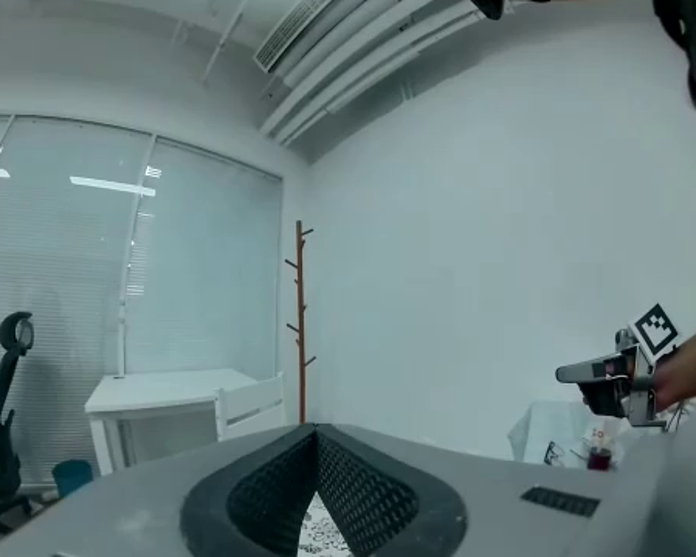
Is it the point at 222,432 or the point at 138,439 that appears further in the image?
the point at 138,439

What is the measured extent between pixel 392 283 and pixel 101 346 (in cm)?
172.5

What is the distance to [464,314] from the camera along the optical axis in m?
1.118

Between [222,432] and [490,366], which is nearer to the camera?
[222,432]

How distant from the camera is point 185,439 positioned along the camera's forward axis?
1042 millimetres

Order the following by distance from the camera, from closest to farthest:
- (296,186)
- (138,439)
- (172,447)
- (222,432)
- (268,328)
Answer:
(222,432) < (138,439) < (172,447) < (268,328) < (296,186)

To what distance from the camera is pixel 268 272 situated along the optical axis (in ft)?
5.597

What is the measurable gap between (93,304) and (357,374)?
165.7 cm

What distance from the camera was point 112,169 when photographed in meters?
0.944

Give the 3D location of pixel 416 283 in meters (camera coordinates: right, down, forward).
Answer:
(0.382, 0.022, 1.316)

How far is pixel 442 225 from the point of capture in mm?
1260

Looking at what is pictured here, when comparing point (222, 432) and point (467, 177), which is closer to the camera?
point (222, 432)

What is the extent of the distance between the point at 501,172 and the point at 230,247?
1662 mm

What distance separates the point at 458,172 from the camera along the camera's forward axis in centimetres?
122.8

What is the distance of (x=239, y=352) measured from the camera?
1443mm

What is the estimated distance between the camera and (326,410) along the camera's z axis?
158.9cm

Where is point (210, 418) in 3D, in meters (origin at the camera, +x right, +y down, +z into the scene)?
(-0.890, 0.912, 1.197)

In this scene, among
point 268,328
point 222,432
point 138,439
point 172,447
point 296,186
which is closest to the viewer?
point 222,432

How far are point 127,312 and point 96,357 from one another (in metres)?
0.315

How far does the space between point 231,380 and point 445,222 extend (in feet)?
4.686

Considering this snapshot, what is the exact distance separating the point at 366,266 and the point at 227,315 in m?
0.992

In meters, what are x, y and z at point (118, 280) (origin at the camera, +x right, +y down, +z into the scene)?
(-1.262, -0.035, 0.940)

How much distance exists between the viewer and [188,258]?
1.271 metres
